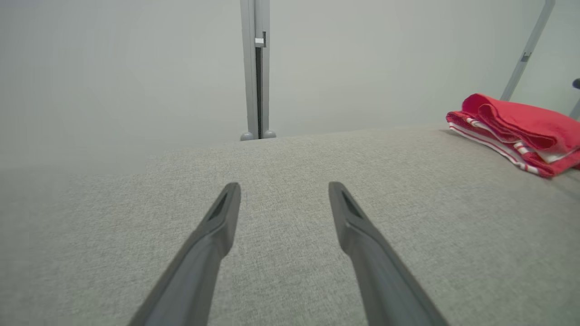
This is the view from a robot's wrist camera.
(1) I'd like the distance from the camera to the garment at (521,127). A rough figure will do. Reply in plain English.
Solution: About 12 inches from the camera.
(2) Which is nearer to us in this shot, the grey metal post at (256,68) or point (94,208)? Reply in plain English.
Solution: Going with point (94,208).
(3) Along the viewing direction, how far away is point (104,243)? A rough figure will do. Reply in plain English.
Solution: That's 6 inches.
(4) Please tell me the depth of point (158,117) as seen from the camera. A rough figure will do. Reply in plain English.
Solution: Somewhere near 22 inches.
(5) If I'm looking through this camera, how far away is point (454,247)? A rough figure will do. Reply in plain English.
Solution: About 7 inches.
